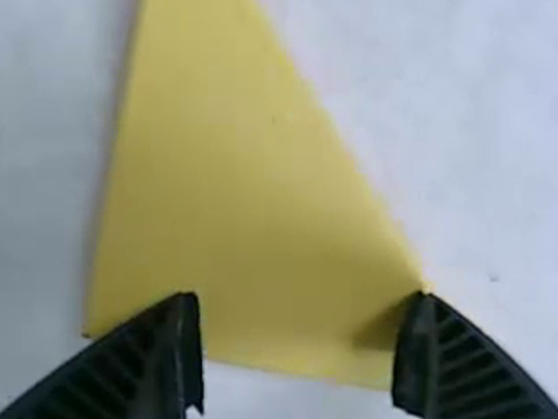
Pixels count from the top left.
[request] How far from the camera would you say the flat yellow triangle at 238,194 is (millimeters)? Just the number.
[reply] 135
[request] Tell me the distance between the surface at 528,97 and the flat yellow triangle at 238,194. Measure in millimeters. Just the number.
[reply] 50
[request] depth from camera for the surface at 81,187
Measure in millimeters. Just the number.
[reply] 141
[request] Give me the depth of the surface at 129,274. Measure in millimeters. Just the number.
[reply] 141
[request] If I'm looking through this camera, how far away is the surface at 548,206 (millimeters)? Just the number.
[reply] 144
[request] Work out how far the surface at 528,97 is from the camera's viewpoint. Measure in millimeters. Just the number.
[reply] 137
[request] Distance of the surface at 367,156 from camera < 100 millimeters? Answer yes or no.
[reply] No
